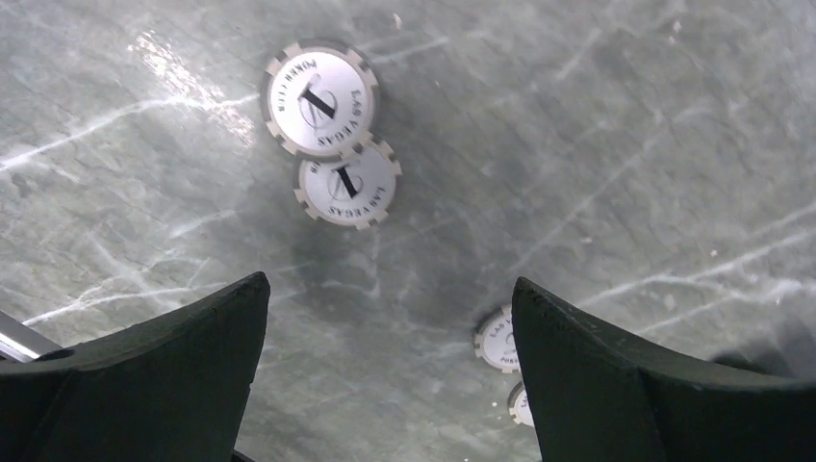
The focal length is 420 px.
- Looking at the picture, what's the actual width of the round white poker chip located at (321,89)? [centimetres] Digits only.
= 3.9
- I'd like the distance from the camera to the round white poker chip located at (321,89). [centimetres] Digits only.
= 14.0
